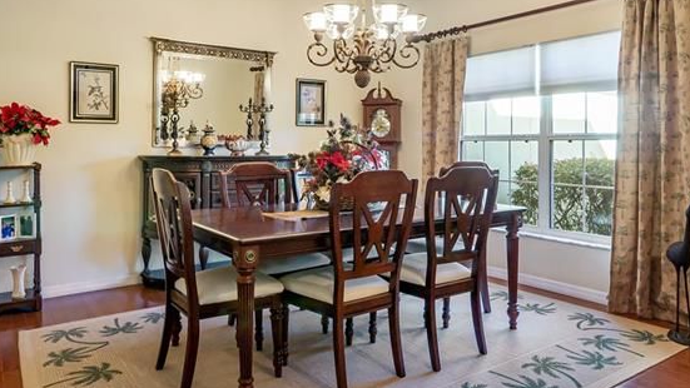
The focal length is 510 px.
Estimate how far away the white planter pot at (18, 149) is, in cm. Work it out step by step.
Opposite edges: (0, 149), (36, 148)
True span ≈ 24.4 cm
Span in pixels = √((36 − 0)² + (149 − 148)²) = 36 px
Distance from the camera = focal length × true span ÷ span in pixels = 510 × 24.4 ÷ 36 = 345.7 cm
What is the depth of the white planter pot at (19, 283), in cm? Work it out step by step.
Opposite edges: (18, 264), (17, 298)
True span ≈ 23.1 cm
Span in pixels = √((18 − 17)² + (298 − 264)²) = 34 px
Distance from the camera = focal length × true span ÷ span in pixels = 510 × 23.1 ÷ 34 = 346.5 cm
